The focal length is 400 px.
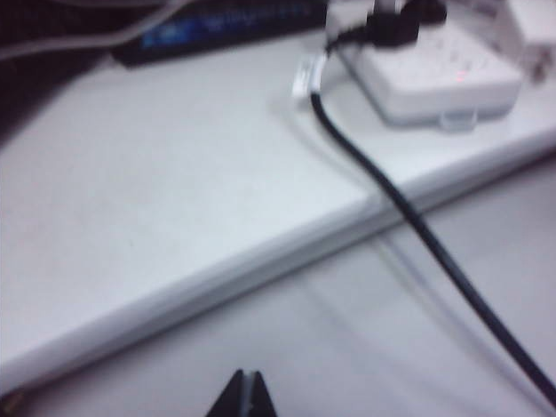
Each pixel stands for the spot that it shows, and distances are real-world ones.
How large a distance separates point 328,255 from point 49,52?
0.281 metres

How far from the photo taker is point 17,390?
16.6 cm

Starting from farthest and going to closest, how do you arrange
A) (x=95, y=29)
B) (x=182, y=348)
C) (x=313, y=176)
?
(x=95, y=29), (x=313, y=176), (x=182, y=348)

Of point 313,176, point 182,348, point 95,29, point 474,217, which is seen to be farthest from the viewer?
point 95,29

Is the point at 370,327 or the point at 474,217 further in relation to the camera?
the point at 474,217

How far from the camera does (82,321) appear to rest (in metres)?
0.168

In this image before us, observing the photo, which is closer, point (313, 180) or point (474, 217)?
point (313, 180)

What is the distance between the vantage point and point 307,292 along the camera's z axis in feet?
0.742

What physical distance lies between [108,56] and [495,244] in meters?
0.356

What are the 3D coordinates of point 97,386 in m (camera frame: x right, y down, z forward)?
(-0.084, 0.083, 0.190)

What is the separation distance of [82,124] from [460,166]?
257mm

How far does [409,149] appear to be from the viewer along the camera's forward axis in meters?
0.247

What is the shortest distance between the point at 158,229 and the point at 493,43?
34.1 centimetres

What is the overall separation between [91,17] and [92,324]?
1.127ft

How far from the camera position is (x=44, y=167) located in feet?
0.831

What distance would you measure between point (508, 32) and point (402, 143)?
15.6cm

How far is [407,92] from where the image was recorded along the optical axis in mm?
247

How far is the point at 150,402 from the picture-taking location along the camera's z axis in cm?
18.3

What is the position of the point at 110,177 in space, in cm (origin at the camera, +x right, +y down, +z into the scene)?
(-9.9, -1.8, 24.1)

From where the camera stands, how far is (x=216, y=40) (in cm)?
38.3

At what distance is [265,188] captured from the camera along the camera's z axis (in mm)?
226

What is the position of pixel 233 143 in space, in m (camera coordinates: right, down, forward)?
(-0.029, -0.042, 0.262)
